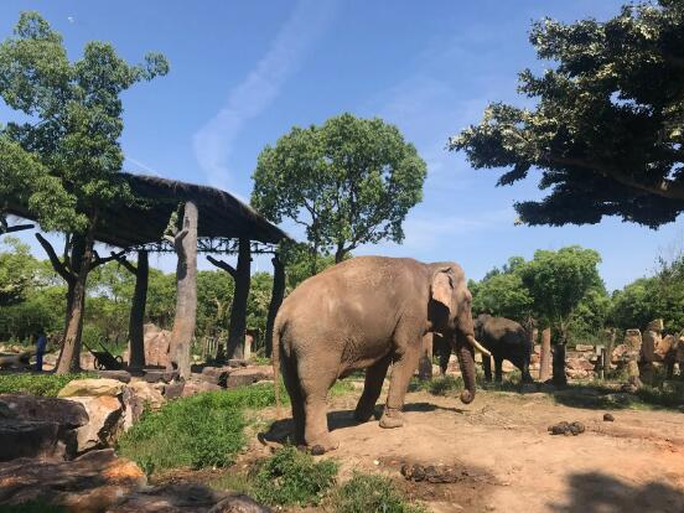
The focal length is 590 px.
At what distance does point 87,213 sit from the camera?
66.9ft

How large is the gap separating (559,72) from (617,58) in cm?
191

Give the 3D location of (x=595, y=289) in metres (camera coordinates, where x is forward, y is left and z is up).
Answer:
(41.27, -17.94, -2.32)

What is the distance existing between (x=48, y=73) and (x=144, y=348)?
15.0 m

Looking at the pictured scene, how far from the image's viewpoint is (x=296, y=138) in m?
24.1

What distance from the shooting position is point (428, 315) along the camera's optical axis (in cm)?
973

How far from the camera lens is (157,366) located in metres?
29.0

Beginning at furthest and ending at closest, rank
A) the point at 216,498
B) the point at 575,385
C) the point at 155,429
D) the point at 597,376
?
1. the point at 597,376
2. the point at 575,385
3. the point at 155,429
4. the point at 216,498

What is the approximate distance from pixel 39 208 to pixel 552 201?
1478 cm

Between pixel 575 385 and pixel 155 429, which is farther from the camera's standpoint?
pixel 575 385

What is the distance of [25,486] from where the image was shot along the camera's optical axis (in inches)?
224

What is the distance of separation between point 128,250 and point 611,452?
24.2 metres

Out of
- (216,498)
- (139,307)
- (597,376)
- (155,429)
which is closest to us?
(216,498)

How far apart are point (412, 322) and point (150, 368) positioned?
1951 centimetres

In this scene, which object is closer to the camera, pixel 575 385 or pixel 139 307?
pixel 575 385

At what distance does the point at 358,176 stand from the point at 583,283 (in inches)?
703

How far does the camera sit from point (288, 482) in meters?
7.37

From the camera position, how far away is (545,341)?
2005 centimetres

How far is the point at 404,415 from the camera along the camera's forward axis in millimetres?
10095

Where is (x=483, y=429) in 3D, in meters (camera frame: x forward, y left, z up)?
(8.98, -2.18, -2.65)

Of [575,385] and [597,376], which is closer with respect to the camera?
[575,385]

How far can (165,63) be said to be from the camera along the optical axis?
19903 millimetres

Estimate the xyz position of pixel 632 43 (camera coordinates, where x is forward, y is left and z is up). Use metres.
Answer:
(12.16, -6.07, 4.44)
